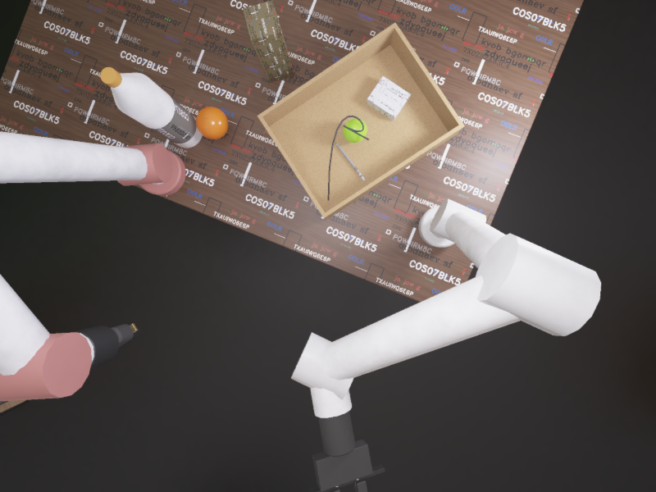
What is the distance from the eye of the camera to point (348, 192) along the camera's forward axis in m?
0.916

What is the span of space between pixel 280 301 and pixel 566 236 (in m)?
1.288

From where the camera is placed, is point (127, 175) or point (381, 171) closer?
point (127, 175)

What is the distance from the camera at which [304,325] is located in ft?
5.189

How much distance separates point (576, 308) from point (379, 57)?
0.805 m

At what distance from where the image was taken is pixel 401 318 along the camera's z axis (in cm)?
45.5

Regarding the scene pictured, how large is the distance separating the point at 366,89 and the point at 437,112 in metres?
0.194

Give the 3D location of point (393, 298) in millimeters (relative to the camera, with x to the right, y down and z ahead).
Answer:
(291, 236, 1561)

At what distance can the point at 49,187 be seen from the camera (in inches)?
64.67

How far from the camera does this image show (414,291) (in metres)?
0.910

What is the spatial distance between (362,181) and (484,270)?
558 millimetres

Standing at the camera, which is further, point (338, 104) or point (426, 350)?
point (338, 104)

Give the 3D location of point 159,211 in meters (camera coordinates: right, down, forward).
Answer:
(-0.779, -0.161, 1.616)

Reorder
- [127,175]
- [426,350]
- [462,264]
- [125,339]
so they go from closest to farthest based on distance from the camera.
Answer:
[426,350]
[125,339]
[127,175]
[462,264]

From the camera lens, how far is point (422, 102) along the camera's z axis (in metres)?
0.906

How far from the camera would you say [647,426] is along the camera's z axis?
1506 millimetres

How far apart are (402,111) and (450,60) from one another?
7.11 inches

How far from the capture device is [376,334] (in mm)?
476

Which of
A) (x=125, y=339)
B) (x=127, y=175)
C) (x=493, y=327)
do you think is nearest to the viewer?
(x=493, y=327)

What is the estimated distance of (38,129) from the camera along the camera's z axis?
37.89 inches

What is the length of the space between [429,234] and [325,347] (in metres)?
0.451

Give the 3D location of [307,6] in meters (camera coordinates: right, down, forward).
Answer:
(-0.053, -0.635, 0.924)
